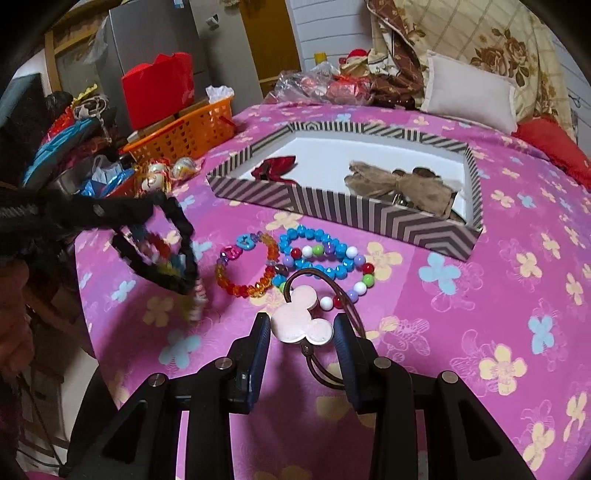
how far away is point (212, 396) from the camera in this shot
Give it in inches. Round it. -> 2 inches or so.
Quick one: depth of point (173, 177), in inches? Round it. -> Point (173, 177) sits about 15 inches away.
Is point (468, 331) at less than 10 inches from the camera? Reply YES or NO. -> YES
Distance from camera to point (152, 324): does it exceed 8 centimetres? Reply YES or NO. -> YES
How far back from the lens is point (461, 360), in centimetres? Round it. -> I'd estimate 11 centimetres.
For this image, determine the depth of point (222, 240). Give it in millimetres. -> The depth is 237 millimetres.
